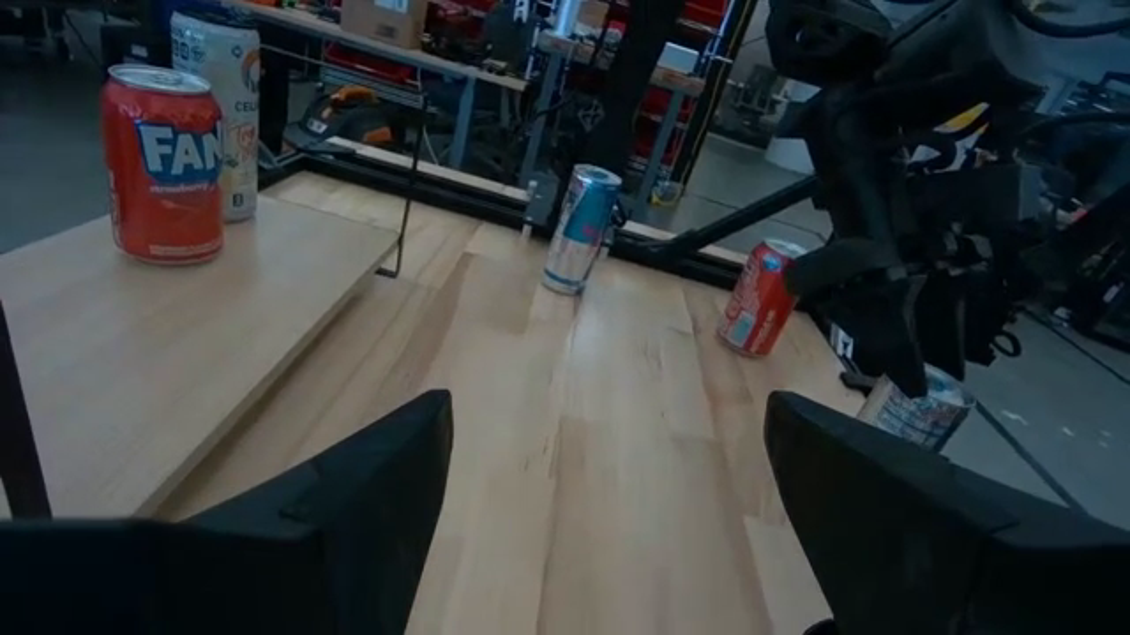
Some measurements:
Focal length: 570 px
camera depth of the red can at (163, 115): 349 mm
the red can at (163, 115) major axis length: 125 mm
